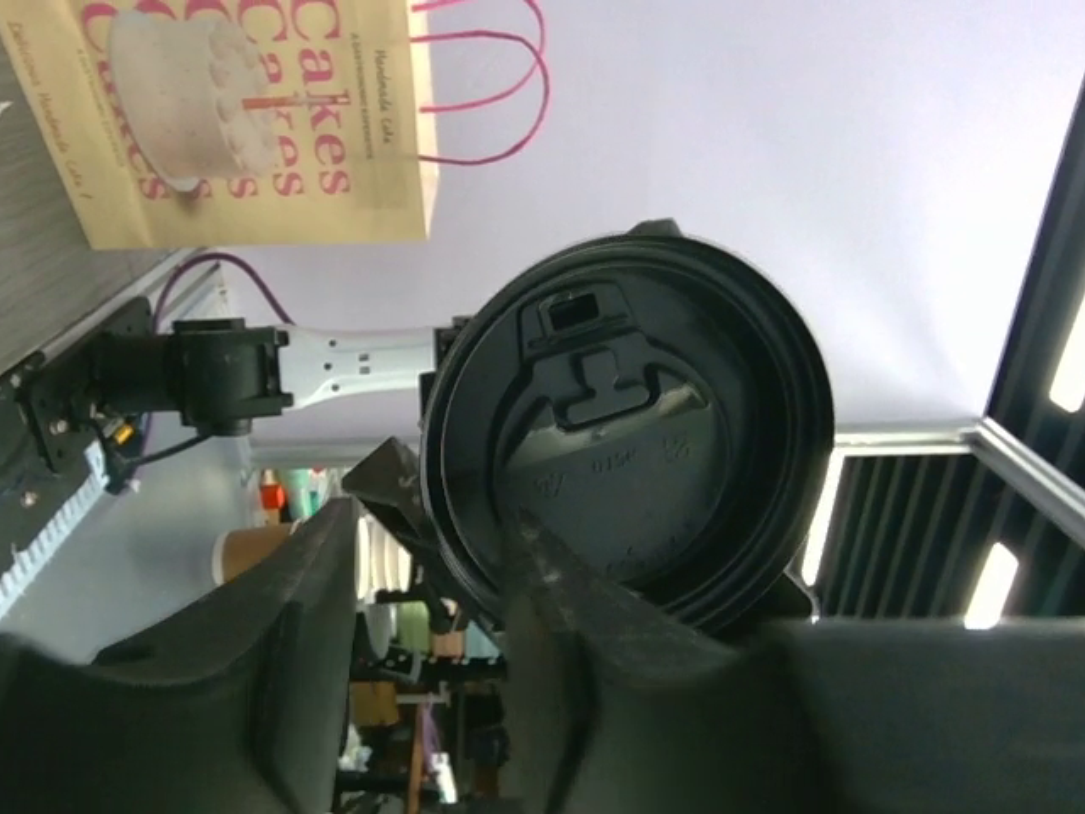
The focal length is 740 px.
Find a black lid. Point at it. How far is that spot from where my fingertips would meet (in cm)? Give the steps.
Where the fingertips would meet: at (425, 499), depth ~ 14.9 cm
Black lid: at (629, 416), depth ~ 16.4 cm
Forward = object depth - fingertip depth = 16.4 - 14.9 = 1.5 cm
Right of the fingertips ~ 4.6 cm
Down from the fingertips ~ -1.7 cm
Distance = sqrt(forward**2 + right**2 + down**2) = sqrt(1.5**2 + 4.6**2 + (-1.7)**2) = 5.1 cm
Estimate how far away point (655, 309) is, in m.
0.165
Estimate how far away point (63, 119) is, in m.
0.510
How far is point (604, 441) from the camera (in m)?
0.165
